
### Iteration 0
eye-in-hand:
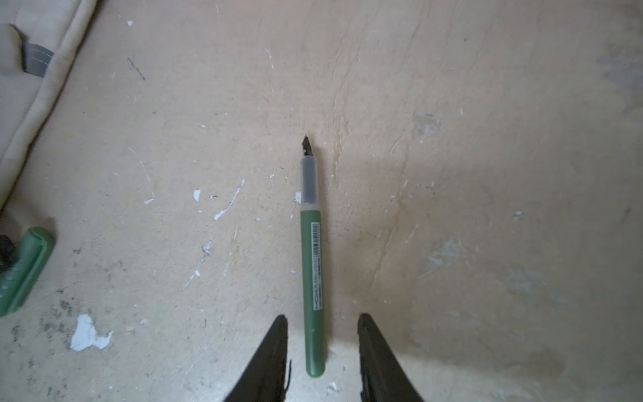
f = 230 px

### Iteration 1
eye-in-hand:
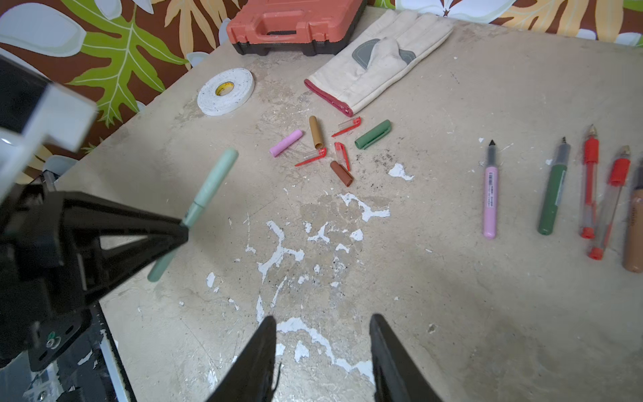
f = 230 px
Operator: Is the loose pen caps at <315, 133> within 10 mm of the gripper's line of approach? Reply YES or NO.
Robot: NO
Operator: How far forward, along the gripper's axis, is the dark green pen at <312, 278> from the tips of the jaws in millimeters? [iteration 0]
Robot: 28 mm
